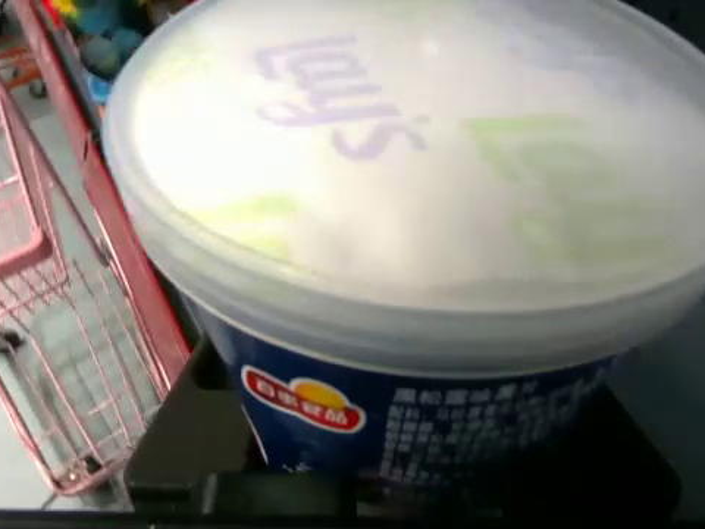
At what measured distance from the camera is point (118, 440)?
1092 millimetres

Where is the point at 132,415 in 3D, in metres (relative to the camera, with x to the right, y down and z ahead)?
(-0.521, 0.358, 1.133)

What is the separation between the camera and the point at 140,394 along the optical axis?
1163 millimetres

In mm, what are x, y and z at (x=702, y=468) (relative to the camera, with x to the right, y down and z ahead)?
(178, 104, 254)

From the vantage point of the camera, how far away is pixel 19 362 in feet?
3.86

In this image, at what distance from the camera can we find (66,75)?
471 mm

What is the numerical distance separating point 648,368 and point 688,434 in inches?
1.52

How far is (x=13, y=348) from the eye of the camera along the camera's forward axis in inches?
46.28

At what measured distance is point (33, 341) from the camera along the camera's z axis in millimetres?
1216

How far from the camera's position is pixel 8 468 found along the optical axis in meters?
1.03

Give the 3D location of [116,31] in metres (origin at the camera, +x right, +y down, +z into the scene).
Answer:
(-0.152, -0.150, 0.307)

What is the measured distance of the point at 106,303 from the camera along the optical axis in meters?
1.30

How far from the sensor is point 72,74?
1.544 feet
